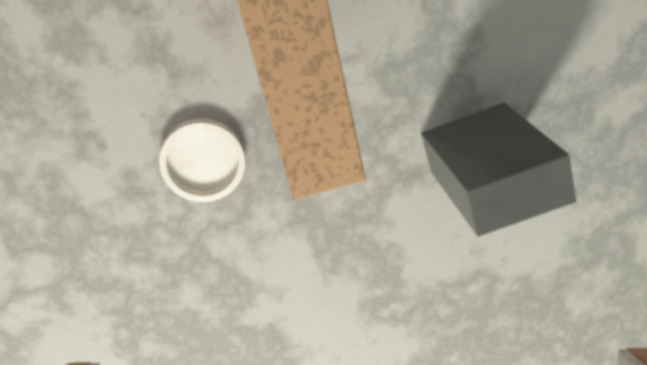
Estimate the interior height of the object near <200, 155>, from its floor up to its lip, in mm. 9 mm.
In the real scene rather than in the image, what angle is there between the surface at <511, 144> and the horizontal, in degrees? 90°.
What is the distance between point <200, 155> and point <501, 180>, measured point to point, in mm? 218 mm.
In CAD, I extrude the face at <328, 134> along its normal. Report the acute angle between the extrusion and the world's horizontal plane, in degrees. 90°.
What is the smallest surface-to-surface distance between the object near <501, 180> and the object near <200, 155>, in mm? 137 mm.
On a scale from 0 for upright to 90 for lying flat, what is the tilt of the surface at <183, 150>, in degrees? 90°.
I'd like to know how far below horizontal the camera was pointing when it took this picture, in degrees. 64°.
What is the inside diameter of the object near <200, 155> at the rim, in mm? 54 mm.
